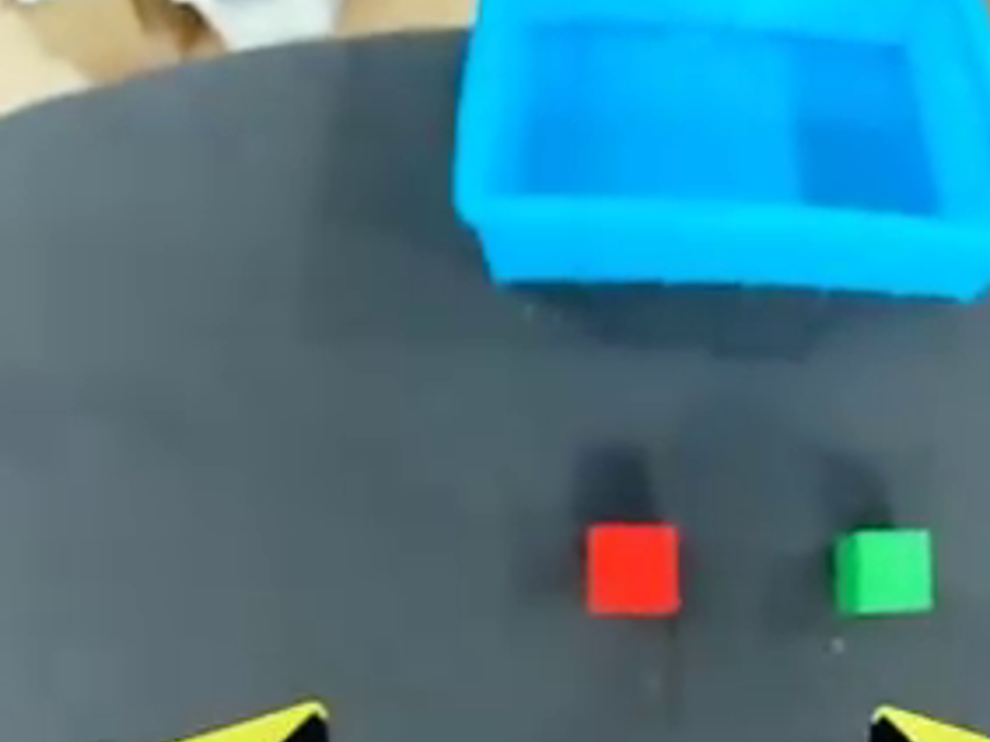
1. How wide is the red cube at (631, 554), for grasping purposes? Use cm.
Side to side, the width of the red cube at (631, 554) is about 3.1 cm.
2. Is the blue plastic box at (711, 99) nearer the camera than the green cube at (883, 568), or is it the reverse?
Between the blue plastic box at (711, 99) and the green cube at (883, 568), the one closer to the camera is the green cube.
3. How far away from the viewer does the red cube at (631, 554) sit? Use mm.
The depth of the red cube at (631, 554) is 261 mm.
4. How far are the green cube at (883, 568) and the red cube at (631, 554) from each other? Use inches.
The green cube at (883, 568) and the red cube at (631, 554) are 3.8 in apart.
